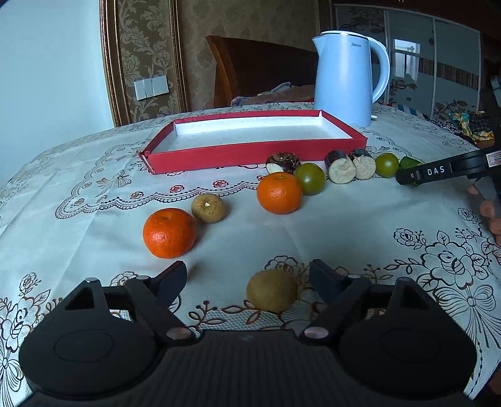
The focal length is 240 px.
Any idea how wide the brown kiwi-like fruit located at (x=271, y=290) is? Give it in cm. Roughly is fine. 3cm
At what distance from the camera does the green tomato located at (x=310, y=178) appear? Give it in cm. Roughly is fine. 24cm
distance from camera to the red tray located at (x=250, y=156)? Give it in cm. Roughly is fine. 31cm
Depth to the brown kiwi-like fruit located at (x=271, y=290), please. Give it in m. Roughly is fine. 0.13m
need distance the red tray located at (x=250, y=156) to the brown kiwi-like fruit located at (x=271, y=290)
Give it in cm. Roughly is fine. 21cm
